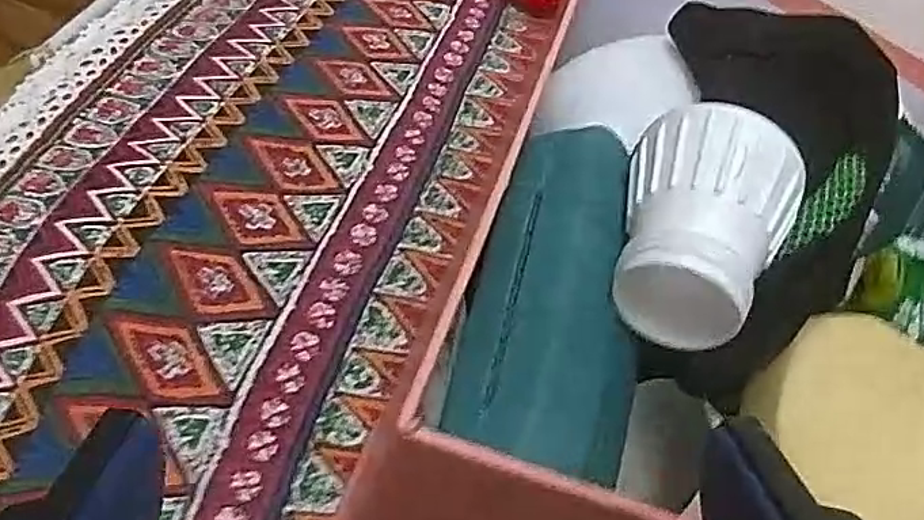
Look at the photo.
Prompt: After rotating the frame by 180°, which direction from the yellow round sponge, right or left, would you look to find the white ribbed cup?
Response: right

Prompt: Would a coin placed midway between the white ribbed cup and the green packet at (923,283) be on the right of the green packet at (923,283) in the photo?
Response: no

